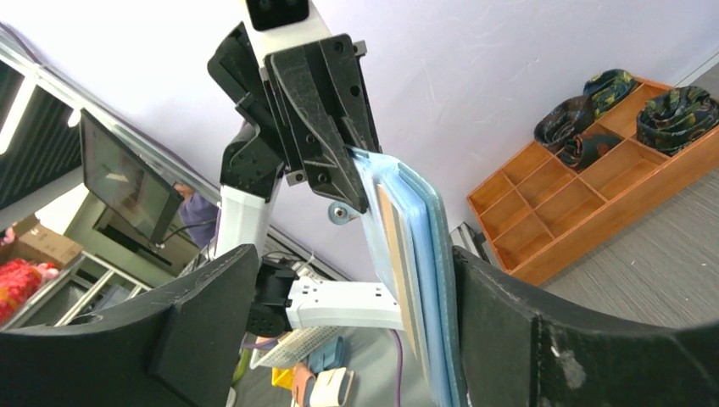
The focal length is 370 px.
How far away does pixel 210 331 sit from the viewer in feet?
0.338

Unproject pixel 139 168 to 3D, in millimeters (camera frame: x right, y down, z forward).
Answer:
(-353, -65, 597)

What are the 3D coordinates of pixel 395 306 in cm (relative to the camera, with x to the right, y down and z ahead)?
(5.4, 13.1, 48.8)

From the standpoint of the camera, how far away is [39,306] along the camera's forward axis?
3.258 meters

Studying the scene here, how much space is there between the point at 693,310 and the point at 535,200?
291mm

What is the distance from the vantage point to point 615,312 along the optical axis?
0.442 meters

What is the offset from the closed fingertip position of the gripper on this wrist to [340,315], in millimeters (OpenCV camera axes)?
(-17, 129, 354)

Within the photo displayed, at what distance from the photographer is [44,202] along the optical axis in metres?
3.786

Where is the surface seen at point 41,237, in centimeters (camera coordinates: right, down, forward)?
(-295.6, 28.1, 342.5)

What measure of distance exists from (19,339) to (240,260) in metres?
0.084

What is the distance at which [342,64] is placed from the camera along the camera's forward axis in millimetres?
241

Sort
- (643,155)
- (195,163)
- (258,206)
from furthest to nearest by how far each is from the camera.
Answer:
(195,163)
(643,155)
(258,206)

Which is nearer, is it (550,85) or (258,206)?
(258,206)

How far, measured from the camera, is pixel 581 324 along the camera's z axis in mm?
67

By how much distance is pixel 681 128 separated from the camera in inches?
17.84

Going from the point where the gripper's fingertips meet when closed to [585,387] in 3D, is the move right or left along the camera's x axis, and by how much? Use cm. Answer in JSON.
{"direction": "right", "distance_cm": 4.1}

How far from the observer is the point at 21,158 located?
3.407m

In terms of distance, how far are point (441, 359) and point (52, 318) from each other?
434.8 cm

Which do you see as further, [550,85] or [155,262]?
[155,262]

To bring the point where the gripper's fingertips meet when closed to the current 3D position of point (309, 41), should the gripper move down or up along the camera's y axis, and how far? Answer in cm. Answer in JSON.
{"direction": "up", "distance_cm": 13.0}

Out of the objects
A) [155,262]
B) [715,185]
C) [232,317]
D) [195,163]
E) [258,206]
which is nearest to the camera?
[232,317]

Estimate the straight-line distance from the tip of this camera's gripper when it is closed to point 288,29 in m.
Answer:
0.180

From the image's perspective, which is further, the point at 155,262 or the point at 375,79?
the point at 155,262

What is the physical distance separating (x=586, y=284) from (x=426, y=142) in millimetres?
366

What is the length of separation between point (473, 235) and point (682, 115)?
39.4 centimetres

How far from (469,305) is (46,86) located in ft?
2.721

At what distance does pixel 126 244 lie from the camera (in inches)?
162.63
